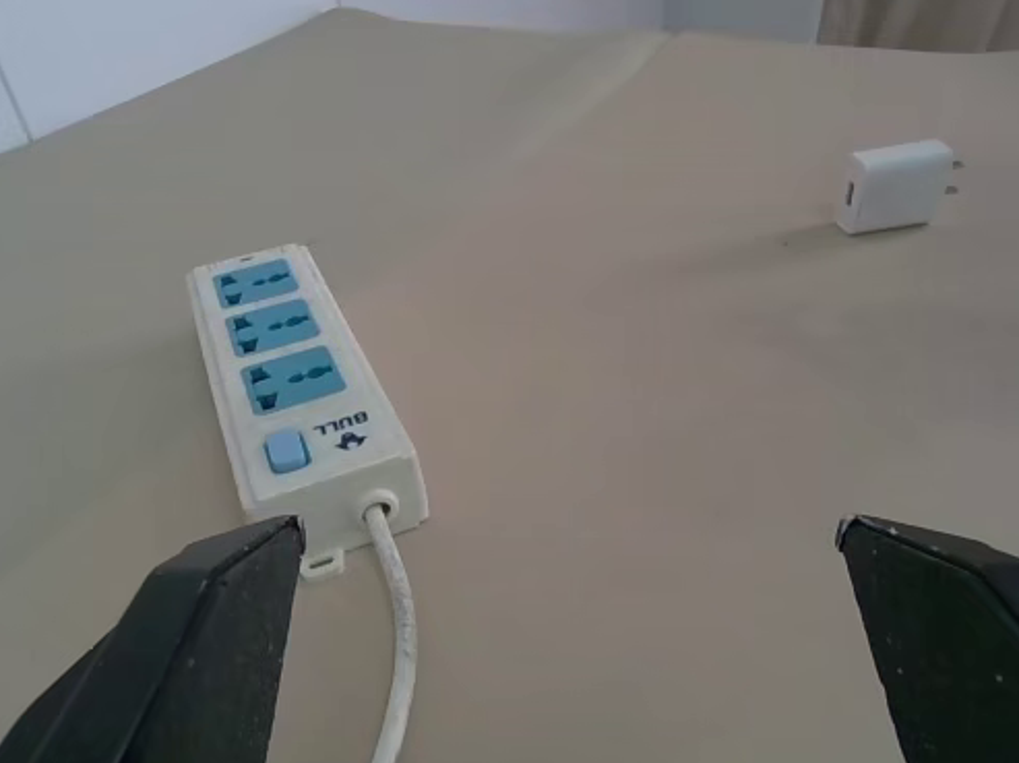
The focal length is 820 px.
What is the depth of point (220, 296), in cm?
34.0
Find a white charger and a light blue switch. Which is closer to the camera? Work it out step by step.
White charger: pixel (896, 185), depth ≈ 39.7 cm
Light blue switch: pixel (286, 447), depth ≈ 25.7 cm
Comparison: 25.7 < 39.7
Closer to the camera: light blue switch
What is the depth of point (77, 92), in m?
0.65
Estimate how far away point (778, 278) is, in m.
0.39
